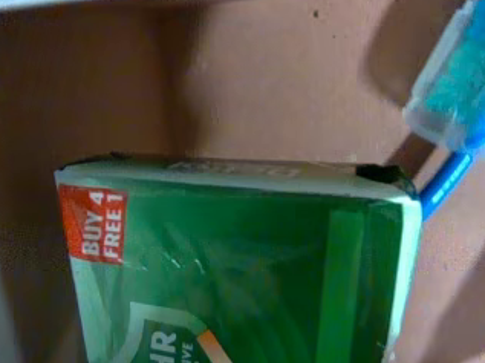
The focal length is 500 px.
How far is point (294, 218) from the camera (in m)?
0.066
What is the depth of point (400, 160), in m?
0.135
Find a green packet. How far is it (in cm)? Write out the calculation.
Location: (242, 258)
Edge pixels: (81, 318), (401, 318)
Size in pixels = 401 - 81 = 320 px
True size ≈ 4.6 cm
Distance from the camera = focal length * true size / size in pixels = 500 * 4.6 / 320 = 7.2 cm
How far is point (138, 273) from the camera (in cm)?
7.2
